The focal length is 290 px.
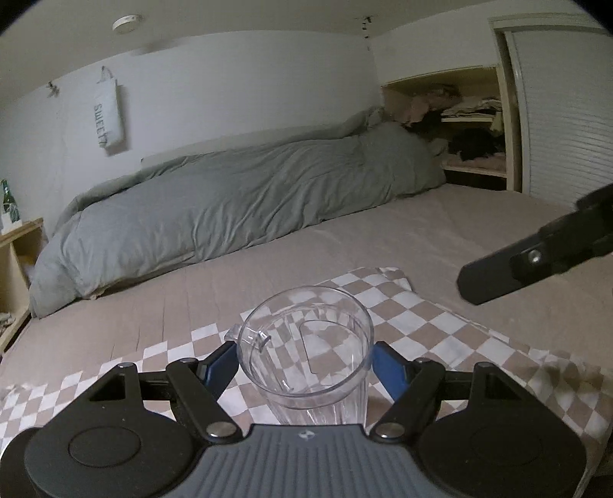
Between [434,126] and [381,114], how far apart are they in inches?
12.20

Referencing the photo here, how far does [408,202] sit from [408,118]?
0.639m

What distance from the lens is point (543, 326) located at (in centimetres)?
35.9

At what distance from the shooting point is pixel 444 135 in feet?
4.628

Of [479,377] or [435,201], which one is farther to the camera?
[435,201]

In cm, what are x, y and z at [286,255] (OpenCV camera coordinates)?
(-5.8, -6.8, 83.3)

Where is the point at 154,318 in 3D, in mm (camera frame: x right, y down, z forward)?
(-364, 94, 615)

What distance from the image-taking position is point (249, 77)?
110.7 centimetres

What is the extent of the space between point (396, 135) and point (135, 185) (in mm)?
1251

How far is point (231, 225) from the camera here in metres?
0.931

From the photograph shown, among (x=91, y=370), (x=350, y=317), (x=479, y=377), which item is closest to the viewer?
(x=479, y=377)

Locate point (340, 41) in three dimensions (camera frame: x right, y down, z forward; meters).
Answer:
(0.191, -1.353, 1.203)

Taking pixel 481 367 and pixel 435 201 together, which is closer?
pixel 481 367

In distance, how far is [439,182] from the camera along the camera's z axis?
1237mm

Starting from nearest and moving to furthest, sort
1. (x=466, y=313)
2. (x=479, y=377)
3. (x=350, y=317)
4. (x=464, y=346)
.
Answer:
(x=479, y=377) → (x=350, y=317) → (x=464, y=346) → (x=466, y=313)

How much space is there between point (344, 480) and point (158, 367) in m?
0.356

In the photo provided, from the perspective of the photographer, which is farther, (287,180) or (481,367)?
(287,180)

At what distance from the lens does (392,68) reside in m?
1.268

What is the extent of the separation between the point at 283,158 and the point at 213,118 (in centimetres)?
40.2

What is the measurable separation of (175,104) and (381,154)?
3.237 ft

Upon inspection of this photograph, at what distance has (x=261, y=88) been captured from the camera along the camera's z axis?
115.4 cm

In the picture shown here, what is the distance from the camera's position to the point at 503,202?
92.4 cm

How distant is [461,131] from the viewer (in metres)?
1.303
